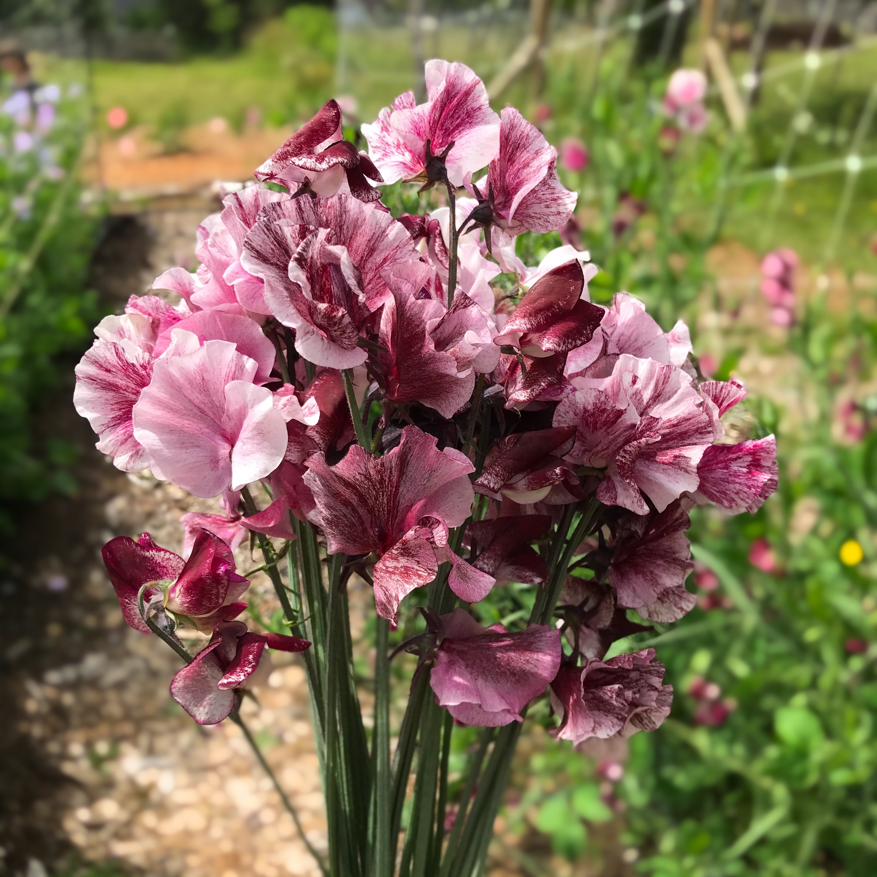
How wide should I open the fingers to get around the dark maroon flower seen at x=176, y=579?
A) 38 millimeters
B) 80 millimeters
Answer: A)
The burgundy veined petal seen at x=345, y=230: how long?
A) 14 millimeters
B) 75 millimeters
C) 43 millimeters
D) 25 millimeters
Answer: C)
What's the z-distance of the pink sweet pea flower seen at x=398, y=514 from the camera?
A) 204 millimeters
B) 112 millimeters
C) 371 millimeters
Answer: C)
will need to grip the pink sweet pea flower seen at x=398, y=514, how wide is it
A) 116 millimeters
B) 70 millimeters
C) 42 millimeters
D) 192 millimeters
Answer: C)
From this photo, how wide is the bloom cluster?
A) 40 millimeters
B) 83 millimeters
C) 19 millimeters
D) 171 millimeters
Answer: D)
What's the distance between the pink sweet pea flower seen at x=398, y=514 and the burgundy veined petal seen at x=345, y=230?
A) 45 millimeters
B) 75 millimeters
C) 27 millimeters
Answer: B)
